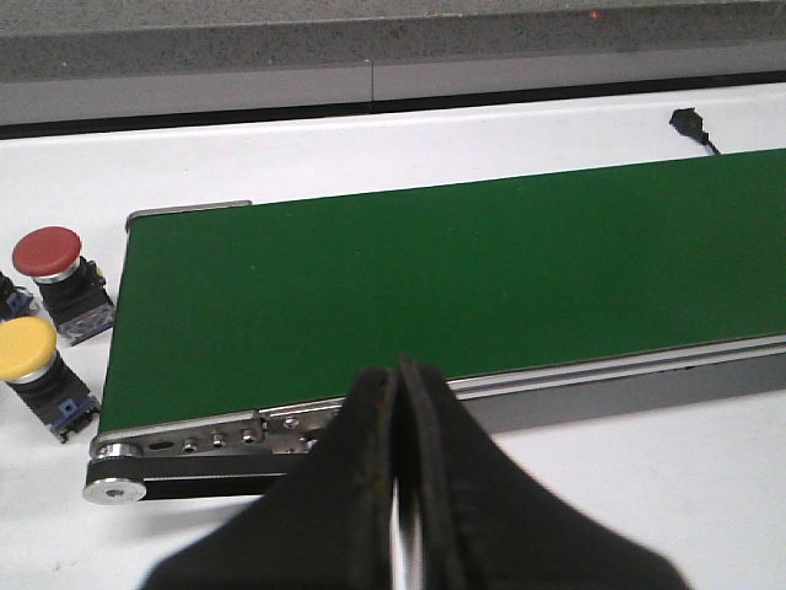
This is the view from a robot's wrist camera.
Prompt: Quick check: width of the dark red button at 47,251 in mm?
Response: around 38 millimetres

Prompt: How far into the scene is the dark red button at 47,251, counting from the camera in mm?
Response: around 361 millimetres

